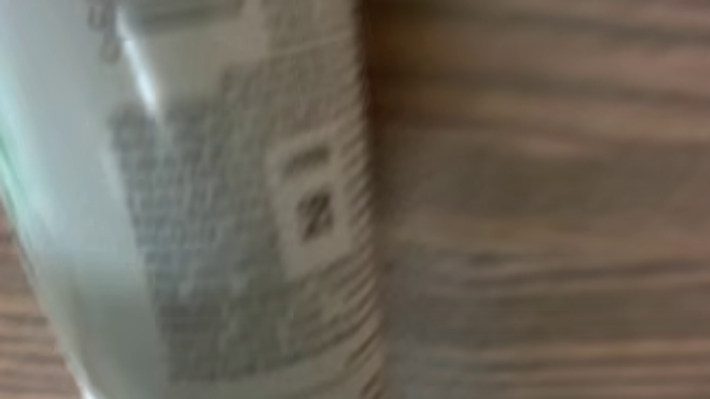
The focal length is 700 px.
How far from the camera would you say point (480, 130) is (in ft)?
0.38

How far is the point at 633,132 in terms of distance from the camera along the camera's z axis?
0.12 metres

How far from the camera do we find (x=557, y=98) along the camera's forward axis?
114 mm

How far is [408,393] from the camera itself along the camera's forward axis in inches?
5.24

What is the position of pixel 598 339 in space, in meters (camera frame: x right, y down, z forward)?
(0.044, 0.025, 0.130)

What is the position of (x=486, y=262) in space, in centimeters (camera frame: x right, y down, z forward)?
(2.2, 1.1, 12.4)

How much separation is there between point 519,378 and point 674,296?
0.100ft

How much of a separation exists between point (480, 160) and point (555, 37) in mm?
22

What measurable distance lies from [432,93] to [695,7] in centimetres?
4.0

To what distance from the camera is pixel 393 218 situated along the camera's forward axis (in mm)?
120

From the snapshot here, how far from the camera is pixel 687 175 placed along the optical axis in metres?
0.12

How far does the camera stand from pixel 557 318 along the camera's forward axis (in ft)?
0.42

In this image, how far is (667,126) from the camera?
4.57 inches

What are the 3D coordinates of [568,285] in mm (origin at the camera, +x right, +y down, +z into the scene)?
(37, 15, 126)

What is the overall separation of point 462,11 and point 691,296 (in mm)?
65

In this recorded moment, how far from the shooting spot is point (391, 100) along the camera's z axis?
11.2cm

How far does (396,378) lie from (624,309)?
0.04 meters

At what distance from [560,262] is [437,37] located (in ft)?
0.15
